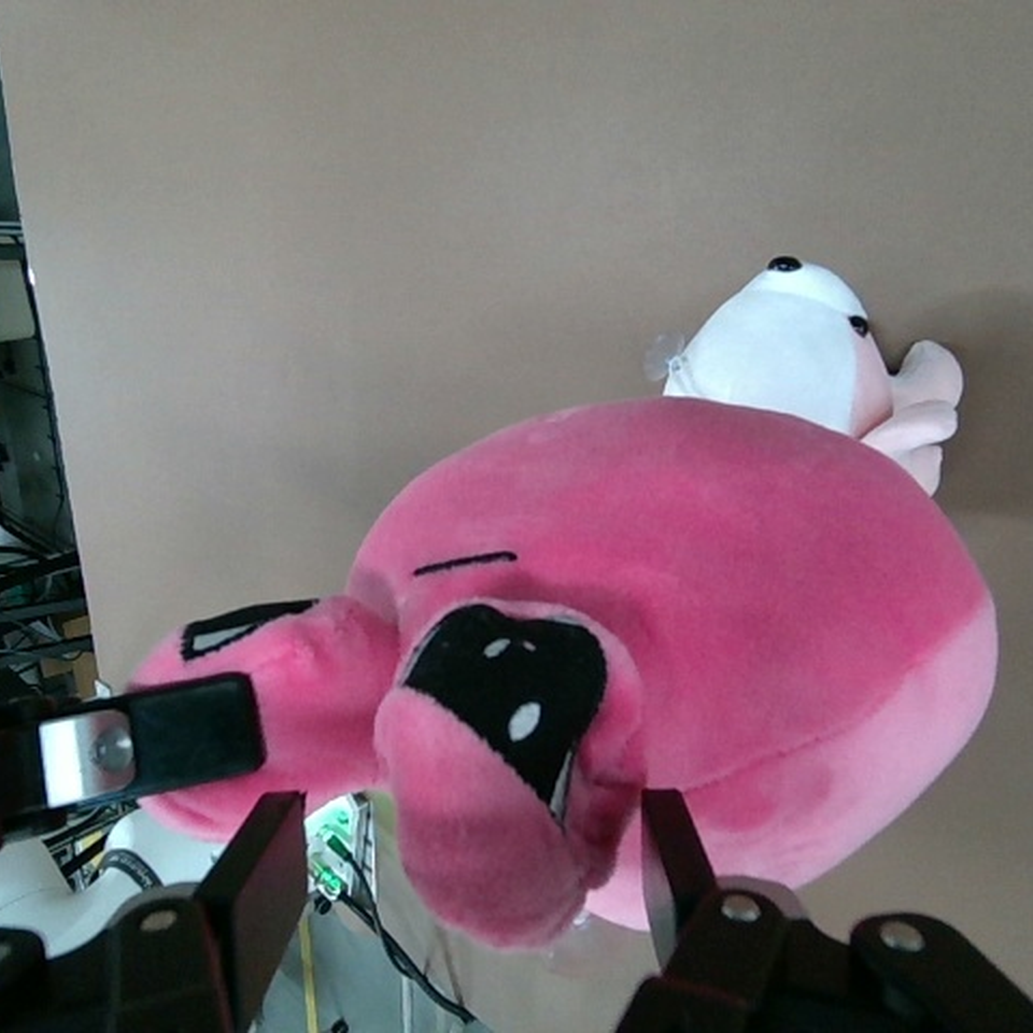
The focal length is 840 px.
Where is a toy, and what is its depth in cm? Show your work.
Location: (709, 601)
Opposite edges: (270, 756), (976, 570)
Span in the image = √((976 − 270)² + (756 − 570)²) = 730 px
Actual span ≈ 17.6 cm
Depth = focal length × actual span ÷ span in the image = 840 × 17.6 ÷ 730 = 20.3 cm
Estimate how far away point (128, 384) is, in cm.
114.6
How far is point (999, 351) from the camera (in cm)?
44.4
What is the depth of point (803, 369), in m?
0.361
